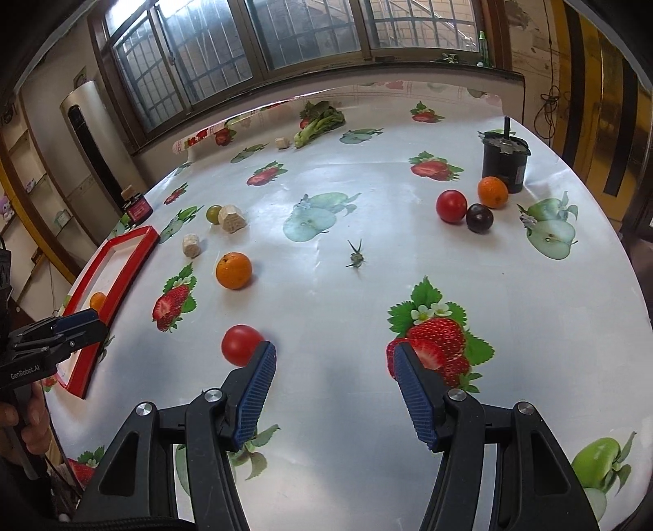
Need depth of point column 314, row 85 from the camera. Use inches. 39.4 inches
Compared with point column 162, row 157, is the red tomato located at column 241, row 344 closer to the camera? Yes
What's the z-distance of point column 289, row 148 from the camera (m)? 0.451 meters
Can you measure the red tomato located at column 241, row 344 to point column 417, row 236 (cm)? 17.5 centimeters
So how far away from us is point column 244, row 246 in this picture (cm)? 26.9 centimeters
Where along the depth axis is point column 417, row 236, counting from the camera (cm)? 22.1 centimeters
